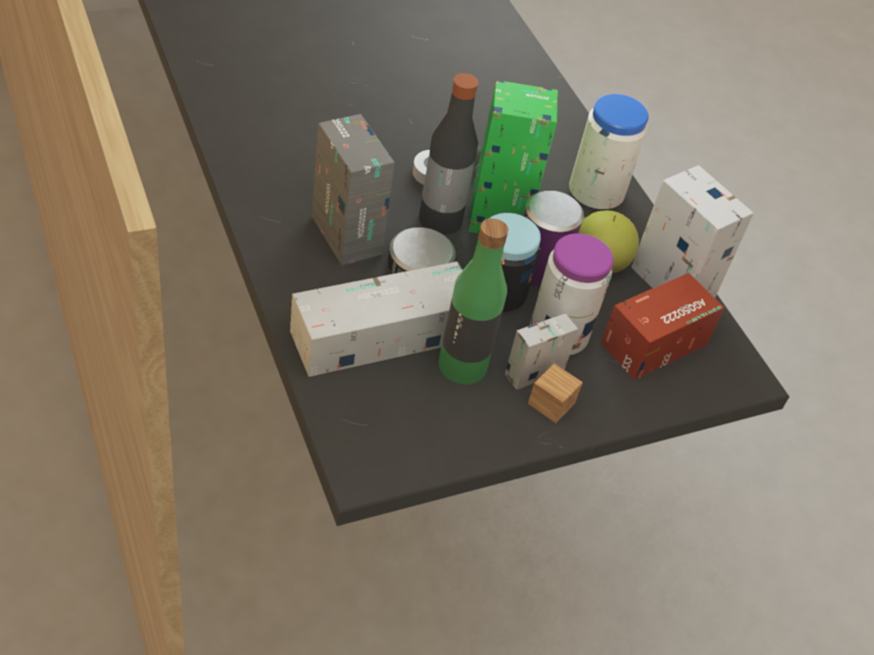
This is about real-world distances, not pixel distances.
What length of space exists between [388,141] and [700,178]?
461mm

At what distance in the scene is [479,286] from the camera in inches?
50.38

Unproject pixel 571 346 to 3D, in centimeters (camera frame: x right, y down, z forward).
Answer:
(16.1, 2.3, 138.9)

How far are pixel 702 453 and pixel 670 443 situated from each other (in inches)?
2.41

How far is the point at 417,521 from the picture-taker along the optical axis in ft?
6.597

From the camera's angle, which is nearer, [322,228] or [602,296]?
[602,296]

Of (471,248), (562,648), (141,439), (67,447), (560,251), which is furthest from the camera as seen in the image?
(67,447)

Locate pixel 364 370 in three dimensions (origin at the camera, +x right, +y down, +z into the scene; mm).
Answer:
(-86, 51, 1387)

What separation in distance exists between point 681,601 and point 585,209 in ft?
2.455

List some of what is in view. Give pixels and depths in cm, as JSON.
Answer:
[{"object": "cube", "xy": [555, 393], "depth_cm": 134.8}, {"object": "box", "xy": [661, 325], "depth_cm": 140.1}]

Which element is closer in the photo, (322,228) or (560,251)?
(560,251)

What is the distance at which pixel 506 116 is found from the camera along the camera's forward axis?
142.1 cm

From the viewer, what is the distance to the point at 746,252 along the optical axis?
2.585m

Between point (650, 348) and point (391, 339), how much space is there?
12.25 inches

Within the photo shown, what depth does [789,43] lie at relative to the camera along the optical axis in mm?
3174

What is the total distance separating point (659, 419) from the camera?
139.7 cm

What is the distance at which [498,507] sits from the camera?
2.051m

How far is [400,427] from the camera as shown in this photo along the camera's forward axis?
1.338m
